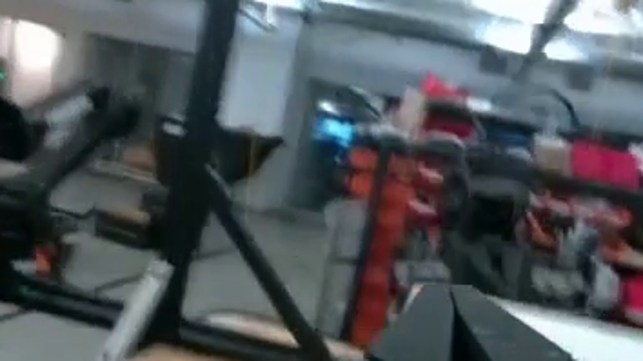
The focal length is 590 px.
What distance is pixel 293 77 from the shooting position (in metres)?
4.73

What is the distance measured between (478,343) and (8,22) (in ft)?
18.88

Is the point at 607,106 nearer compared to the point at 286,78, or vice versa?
the point at 607,106

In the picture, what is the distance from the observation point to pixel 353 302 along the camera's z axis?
2.57 m

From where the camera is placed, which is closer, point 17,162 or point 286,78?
point 17,162

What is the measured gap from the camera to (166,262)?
0.77m

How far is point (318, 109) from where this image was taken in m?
4.67

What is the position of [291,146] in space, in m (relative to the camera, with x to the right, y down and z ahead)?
(-0.221, -0.265, 4.711)

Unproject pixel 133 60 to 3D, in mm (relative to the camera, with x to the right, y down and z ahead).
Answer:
(-1486, -953, 4974)

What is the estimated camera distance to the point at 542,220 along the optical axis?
2149mm

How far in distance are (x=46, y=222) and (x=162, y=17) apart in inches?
173.64

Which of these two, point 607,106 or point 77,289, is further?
point 607,106

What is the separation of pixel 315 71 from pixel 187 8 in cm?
116.1

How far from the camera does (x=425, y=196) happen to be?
2.49 metres

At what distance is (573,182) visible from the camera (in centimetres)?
207.7

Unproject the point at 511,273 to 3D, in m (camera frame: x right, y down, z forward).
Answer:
(0.166, 0.081, 0.497)

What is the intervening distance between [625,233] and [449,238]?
1.78 metres

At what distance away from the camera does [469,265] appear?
1.594 feet

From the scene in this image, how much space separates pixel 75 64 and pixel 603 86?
13.308 feet

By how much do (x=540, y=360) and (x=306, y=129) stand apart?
464.6cm

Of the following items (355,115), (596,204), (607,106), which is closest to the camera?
(596,204)

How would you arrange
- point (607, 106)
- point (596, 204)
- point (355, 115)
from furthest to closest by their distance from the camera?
point (355, 115)
point (607, 106)
point (596, 204)

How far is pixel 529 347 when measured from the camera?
73mm
